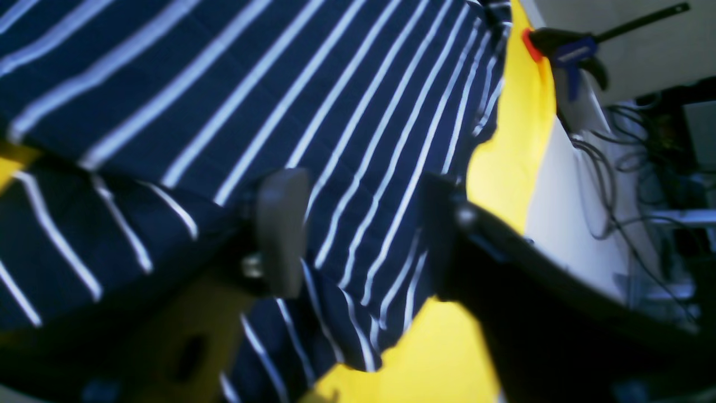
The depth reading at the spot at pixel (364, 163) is 242 mm.
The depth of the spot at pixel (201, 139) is 172 mm.
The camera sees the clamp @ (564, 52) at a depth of 458 mm.
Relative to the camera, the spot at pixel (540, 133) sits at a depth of 452 mm.
